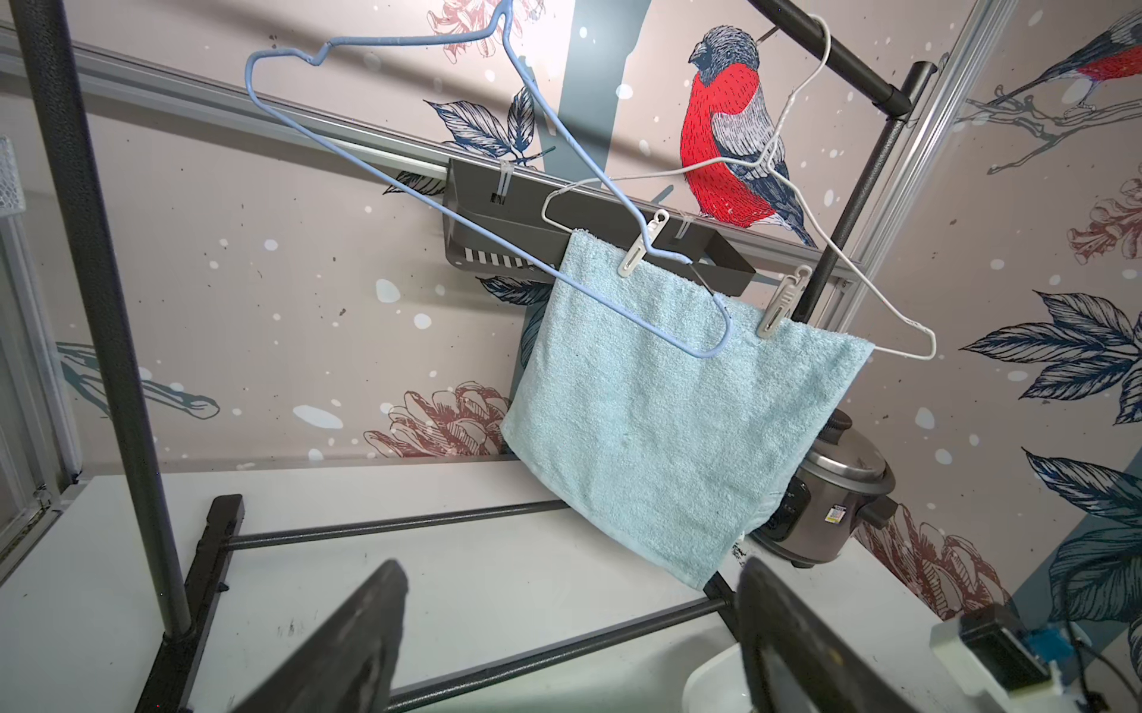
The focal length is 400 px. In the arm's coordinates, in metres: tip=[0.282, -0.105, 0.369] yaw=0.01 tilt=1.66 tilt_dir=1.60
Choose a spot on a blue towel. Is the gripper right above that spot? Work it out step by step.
Blue towel: at (668, 441)
Where the gripper would land: below the image
Gap right in the image ≈ 0.156 m
Gap up in the image ≈ 0.322 m
Image right, in the arm's axes = (cos(yaw), sin(yaw)) = (cos(0.01), sin(0.01)) = (1.000, 0.010)
Image up, in the arm's axes = (-sin(yaw), cos(yaw)) = (-0.010, 1.000)
Move = gap right × image right + gap up × image up = 0.156 × (1.000, 0.010) + 0.322 × (-0.010, 1.000) = (0.153, 0.324) m
New position = tip + move = (0.282, -0.105) + (0.153, 0.324) = (0.435, 0.219) m
Distance to move = √(0.153² + 0.324²) = 0.358 m
Lined up (within 0.02 m)? 0.358 ≥ 0.02, so no
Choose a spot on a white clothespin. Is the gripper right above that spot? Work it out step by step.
White clothespin: at (791, 286)
Where the gripper would land: below the image
Gap right in the image ≈ 0.194 m
Gap up in the image ≈ 0.283 m
Image right, in the arm's axes = (cos(yaw), sin(yaw)) = (cos(0.01), sin(0.01)) = (1.000, 0.010)
Image up, in the arm's axes = (-sin(yaw), cos(yaw)) = (-0.010, 1.000)
Move = gap right × image right + gap up × image up = 0.194 × (1.000, 0.010) + 0.283 × (-0.010, 1.000) = (0.191, 0.285) m
New position = tip + move = (0.282, -0.105) + (0.191, 0.285) = (0.473, 0.180) m
Distance to move = √(0.191² + 0.285²) = 0.343 m
Lined up (within 0.02 m)? 0.343 ≥ 0.02, so no
